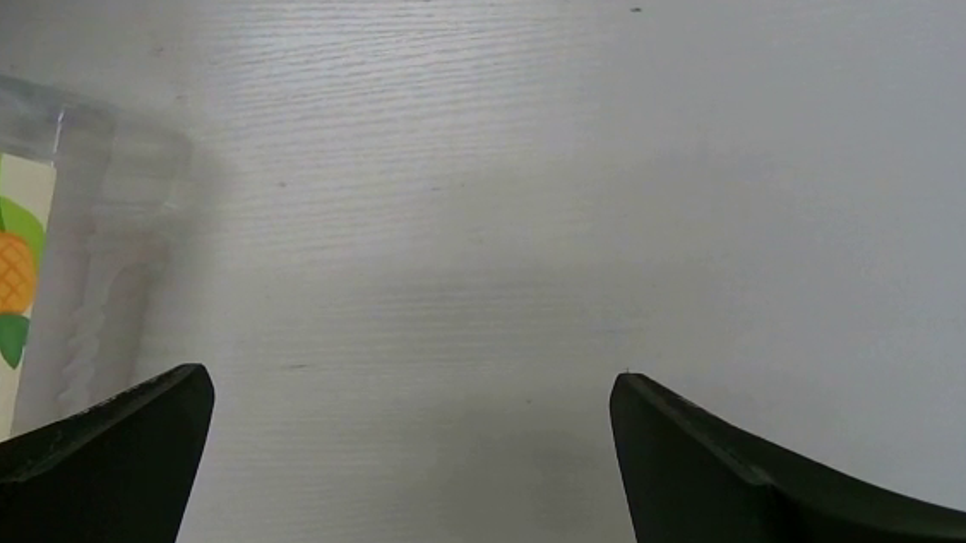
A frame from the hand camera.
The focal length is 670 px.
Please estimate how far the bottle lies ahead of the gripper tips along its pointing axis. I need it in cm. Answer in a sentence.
The forward distance from the fingertips along the gripper's axis to the bottle is 8.4 cm.
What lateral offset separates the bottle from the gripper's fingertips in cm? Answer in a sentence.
In the left-right direction, the bottle is displaced from the claw by 12.5 cm to the left.
